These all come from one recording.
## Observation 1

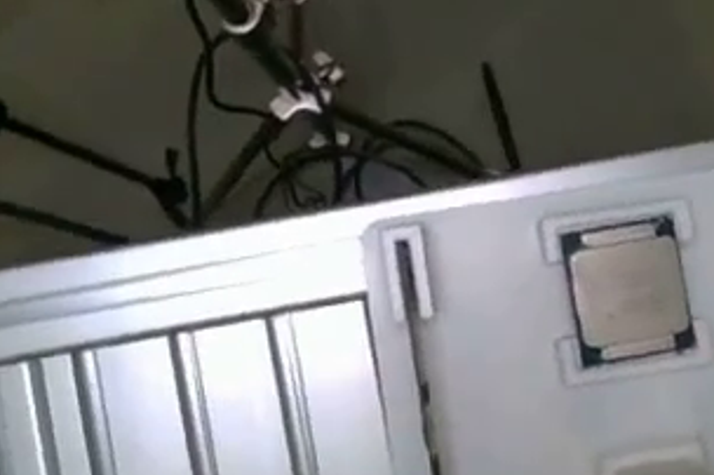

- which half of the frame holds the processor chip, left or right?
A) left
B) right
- B) right
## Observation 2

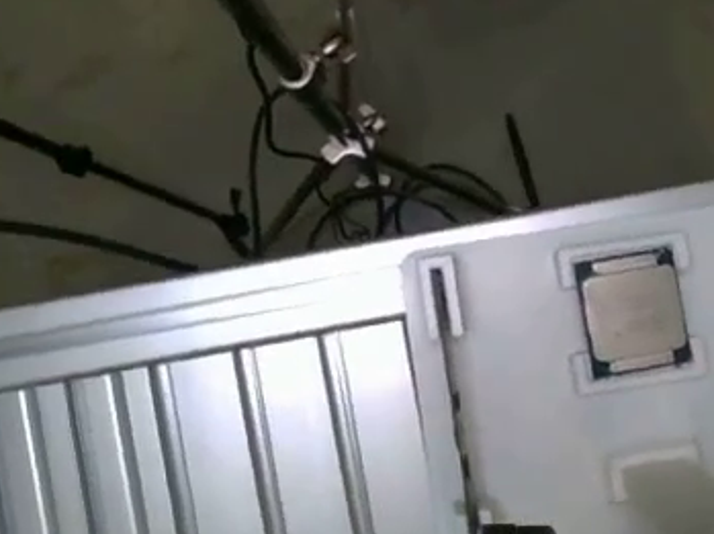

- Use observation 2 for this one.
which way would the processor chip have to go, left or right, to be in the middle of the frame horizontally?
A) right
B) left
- B) left
